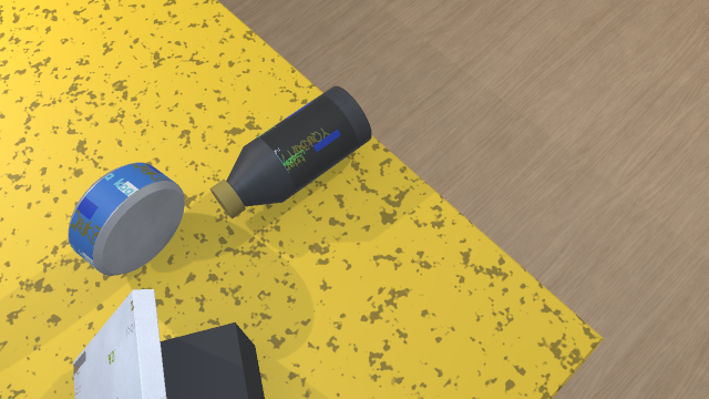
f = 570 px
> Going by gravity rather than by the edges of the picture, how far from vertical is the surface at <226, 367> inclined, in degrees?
90°.
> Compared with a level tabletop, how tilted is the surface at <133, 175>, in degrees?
33°.
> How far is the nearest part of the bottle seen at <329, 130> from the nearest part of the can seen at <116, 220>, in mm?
21mm.
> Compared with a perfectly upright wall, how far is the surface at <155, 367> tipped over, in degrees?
53°.
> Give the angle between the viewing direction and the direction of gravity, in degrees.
26°.
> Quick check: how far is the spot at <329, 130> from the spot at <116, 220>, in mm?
172mm.
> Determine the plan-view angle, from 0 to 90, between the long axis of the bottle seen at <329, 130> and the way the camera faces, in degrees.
52°.
